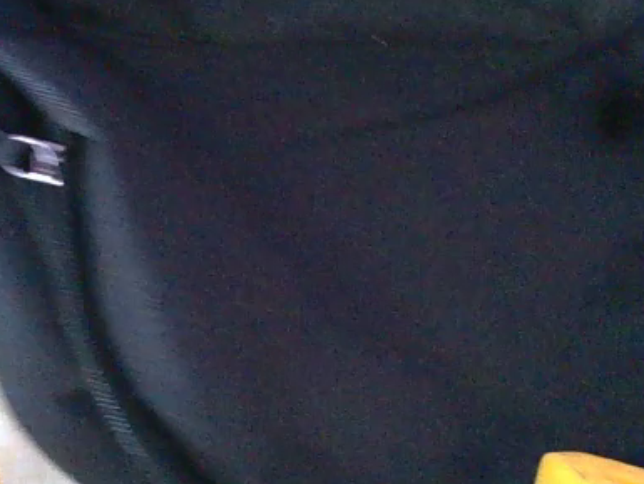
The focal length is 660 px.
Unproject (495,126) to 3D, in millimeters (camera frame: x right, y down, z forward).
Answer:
(63, -42, 248)

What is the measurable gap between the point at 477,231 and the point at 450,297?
0.03 metres

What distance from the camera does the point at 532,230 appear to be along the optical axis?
247 millimetres

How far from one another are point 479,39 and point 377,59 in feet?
0.13

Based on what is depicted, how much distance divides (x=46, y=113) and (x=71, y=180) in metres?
0.02

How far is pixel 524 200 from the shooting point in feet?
0.81

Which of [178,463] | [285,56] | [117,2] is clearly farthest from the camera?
[285,56]

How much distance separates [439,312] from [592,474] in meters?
0.14

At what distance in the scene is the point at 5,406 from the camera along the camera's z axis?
180 mm

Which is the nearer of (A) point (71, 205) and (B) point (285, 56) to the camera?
(A) point (71, 205)

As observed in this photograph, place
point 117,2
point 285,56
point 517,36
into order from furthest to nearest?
1. point 517,36
2. point 285,56
3. point 117,2

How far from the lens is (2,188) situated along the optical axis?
17.0 cm

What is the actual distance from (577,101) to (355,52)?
9.6cm

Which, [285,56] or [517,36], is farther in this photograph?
[517,36]

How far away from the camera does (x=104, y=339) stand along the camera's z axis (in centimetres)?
15.7

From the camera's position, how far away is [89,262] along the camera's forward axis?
160mm

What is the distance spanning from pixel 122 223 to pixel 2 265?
0.04 metres

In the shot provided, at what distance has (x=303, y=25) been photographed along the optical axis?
21.4cm

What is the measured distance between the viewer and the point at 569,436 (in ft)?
0.75

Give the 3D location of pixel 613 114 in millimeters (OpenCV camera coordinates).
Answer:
(113, -50, 267)

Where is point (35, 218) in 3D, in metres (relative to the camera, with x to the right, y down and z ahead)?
(-0.076, -0.006, 0.168)

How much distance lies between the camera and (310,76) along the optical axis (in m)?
0.22

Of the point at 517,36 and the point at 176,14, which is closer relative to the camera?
the point at 176,14
